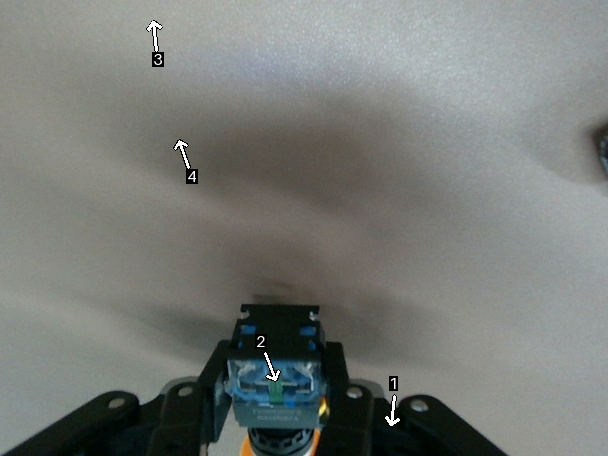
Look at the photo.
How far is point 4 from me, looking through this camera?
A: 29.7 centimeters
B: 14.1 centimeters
B

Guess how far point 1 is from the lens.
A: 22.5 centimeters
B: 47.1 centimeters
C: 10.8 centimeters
C

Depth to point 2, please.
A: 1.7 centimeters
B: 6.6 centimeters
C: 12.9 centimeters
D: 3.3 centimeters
C

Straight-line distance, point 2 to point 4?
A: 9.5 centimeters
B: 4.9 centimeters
A

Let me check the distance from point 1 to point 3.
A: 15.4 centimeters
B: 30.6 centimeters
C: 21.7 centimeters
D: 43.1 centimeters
A

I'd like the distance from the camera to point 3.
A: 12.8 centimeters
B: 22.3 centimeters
A

